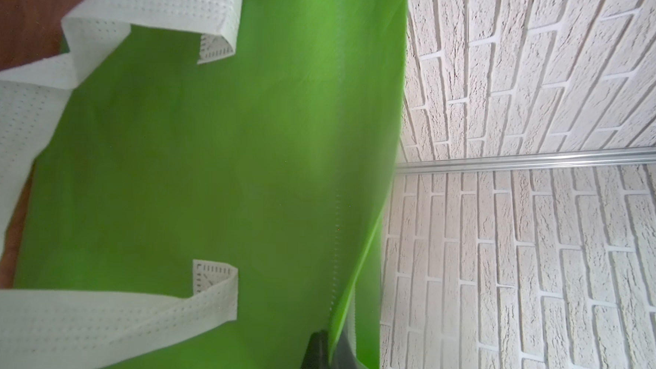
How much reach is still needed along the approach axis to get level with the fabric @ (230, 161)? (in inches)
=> Looks like 1.7in.
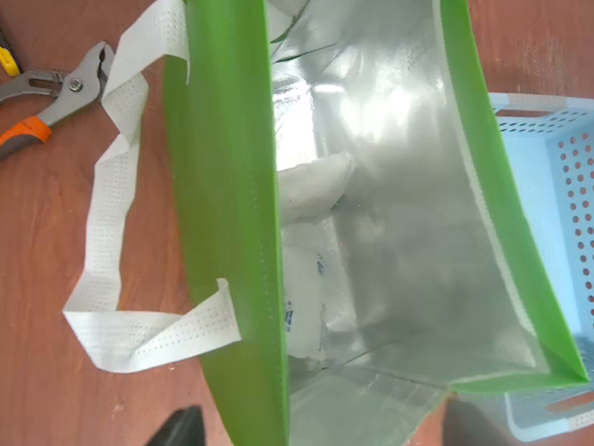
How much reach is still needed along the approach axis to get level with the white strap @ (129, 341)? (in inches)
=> Looks like 2.6in.
